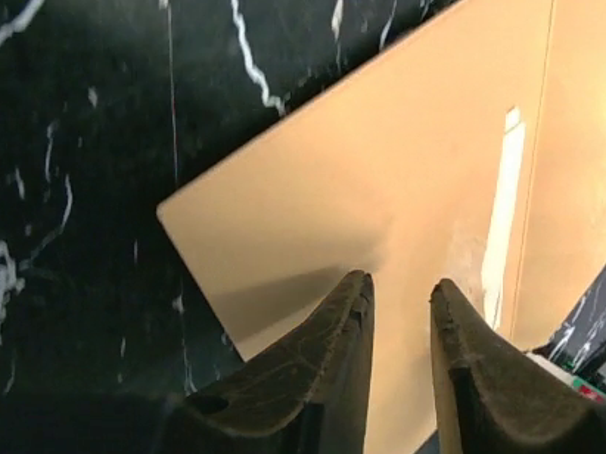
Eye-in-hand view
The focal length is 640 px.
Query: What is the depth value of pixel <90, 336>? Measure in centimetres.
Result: 12.0 centimetres
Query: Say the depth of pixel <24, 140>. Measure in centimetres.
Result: 9.1 centimetres
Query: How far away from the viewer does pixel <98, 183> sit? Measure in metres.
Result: 0.102 metres
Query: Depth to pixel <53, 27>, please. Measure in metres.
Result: 0.085 metres
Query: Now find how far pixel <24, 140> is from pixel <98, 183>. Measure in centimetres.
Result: 1.4 centimetres
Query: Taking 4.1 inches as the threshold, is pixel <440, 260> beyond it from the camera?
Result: yes
